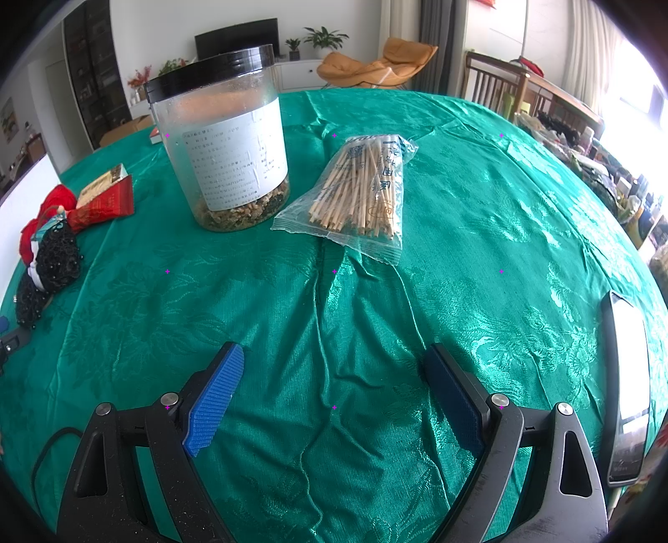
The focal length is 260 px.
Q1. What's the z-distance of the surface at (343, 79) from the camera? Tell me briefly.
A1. It's about 1413 mm away.

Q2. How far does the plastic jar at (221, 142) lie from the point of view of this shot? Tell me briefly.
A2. Looks like 121 mm.

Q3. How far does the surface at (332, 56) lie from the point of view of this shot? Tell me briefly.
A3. Somewhere near 1516 mm.

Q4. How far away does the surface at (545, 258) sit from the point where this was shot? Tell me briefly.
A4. It's 155 mm away.

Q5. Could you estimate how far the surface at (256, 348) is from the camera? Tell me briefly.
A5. I'd estimate 121 mm.

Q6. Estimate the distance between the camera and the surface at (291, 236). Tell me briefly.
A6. Maybe 168 mm.

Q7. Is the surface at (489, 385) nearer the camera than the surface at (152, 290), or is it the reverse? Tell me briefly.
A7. The closer one is the surface at (489, 385).

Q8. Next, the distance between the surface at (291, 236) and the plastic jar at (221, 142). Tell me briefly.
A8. approx 76 mm

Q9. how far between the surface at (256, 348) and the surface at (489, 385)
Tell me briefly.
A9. That's roughly 119 mm.

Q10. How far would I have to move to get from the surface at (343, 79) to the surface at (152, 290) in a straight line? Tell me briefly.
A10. I'd say 1876 mm.

